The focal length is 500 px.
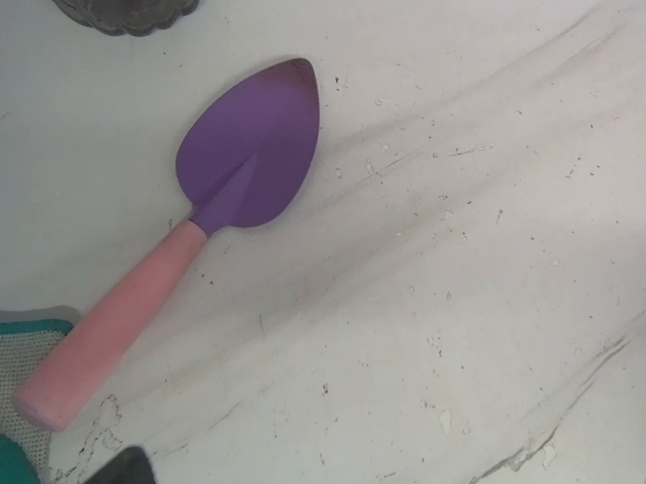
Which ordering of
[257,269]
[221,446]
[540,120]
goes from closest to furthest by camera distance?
[221,446]
[257,269]
[540,120]

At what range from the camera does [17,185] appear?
0.303 meters

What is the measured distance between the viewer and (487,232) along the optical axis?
28.6 centimetres

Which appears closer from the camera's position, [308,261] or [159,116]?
[308,261]

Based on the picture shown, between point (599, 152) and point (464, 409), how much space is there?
0.586 feet

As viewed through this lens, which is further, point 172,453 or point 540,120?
point 540,120

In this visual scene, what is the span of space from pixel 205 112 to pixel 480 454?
9.21 inches

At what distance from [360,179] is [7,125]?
201 millimetres

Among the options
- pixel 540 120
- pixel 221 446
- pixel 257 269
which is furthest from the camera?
pixel 540 120

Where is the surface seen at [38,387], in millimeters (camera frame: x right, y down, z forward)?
(-114, 55, 236)

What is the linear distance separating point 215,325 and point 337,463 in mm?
90

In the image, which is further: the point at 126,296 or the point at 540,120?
the point at 540,120

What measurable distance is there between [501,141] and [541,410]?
15.2cm

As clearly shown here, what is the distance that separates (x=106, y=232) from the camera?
29.4cm

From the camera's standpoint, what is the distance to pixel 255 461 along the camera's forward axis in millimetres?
258

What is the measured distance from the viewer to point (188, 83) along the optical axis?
319 mm

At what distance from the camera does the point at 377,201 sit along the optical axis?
0.294 metres

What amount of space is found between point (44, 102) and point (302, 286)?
7.19 inches

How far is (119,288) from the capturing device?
0.265 m

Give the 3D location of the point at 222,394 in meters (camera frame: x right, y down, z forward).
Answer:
(-0.046, 0.069, 0.267)

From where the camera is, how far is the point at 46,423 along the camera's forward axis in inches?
9.23

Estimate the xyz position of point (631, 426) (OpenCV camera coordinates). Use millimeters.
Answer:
(168, 94, 253)

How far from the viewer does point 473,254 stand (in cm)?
28.3
